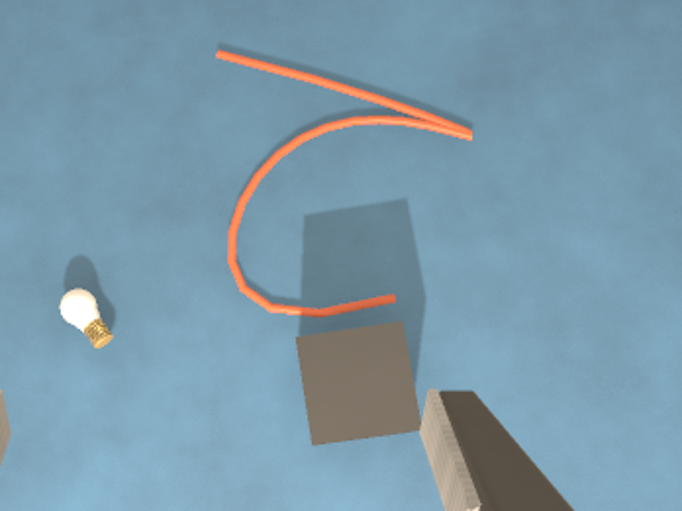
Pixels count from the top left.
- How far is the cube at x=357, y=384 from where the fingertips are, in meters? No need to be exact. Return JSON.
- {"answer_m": 0.26}
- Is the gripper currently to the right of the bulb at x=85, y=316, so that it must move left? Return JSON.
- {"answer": true}
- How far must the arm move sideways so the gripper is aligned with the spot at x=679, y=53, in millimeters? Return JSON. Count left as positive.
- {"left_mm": -249}
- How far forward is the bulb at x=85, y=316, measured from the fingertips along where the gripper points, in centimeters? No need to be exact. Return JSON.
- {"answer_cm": 26}
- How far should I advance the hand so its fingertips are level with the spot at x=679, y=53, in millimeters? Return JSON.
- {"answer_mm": 337}
